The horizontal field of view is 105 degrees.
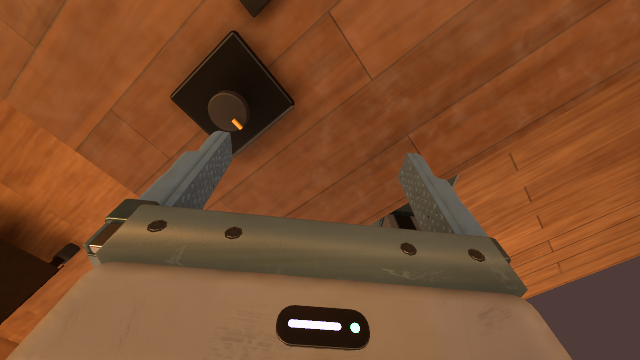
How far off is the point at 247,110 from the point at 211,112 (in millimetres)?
61

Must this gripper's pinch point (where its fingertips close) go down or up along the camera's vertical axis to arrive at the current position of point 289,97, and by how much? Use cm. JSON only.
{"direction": "up", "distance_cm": 14.0}

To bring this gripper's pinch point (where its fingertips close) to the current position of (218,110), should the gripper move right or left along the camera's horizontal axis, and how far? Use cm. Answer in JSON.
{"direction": "left", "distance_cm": 17.3}

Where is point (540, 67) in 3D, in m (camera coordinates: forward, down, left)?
(0.473, -0.212, -0.416)

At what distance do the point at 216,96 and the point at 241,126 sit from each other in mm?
61

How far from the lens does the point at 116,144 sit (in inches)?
21.33

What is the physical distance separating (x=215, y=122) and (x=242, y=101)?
0.063 metres

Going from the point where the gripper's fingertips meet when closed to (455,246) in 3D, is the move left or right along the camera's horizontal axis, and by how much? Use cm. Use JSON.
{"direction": "right", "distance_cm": 4.2}

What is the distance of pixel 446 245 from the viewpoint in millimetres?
76

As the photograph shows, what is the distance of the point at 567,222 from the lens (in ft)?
5.432

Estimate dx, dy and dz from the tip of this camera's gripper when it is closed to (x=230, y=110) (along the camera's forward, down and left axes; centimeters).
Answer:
(26.6, -10.3, 15.2)

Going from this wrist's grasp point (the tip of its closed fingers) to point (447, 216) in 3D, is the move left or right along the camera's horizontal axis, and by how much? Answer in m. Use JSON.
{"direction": "right", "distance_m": 0.057}

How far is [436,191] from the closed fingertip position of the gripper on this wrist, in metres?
0.074

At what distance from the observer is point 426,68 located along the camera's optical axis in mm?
472

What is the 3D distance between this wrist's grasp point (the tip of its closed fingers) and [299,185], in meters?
0.439

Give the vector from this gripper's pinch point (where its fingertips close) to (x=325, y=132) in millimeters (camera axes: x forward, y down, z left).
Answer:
(370, -85, -13)

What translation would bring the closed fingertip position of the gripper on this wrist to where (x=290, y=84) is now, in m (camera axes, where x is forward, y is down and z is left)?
(0.321, -0.169, 0.056)

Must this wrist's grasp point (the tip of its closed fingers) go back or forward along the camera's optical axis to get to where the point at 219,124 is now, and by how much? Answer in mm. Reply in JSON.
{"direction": "forward", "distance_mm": 278}

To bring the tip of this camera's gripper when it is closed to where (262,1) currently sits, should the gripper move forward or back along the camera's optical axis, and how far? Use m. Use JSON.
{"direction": "forward", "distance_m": 0.240}

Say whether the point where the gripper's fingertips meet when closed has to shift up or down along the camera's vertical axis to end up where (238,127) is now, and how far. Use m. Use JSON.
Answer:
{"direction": "up", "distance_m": 0.076}
